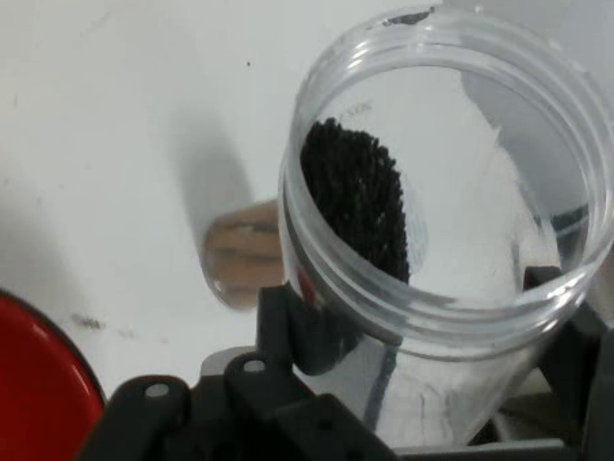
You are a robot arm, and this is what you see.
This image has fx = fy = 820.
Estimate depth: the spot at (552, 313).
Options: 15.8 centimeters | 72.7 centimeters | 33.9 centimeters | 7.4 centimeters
15.8 centimeters
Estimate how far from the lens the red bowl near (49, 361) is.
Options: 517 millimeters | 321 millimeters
321 millimeters
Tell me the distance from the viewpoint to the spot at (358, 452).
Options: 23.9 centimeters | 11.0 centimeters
11.0 centimeters
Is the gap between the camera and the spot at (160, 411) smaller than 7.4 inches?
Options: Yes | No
Yes
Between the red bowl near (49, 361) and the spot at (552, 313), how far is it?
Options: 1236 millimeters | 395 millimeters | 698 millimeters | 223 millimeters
223 millimeters
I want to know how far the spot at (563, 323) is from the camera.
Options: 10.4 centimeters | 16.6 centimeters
16.6 centimeters
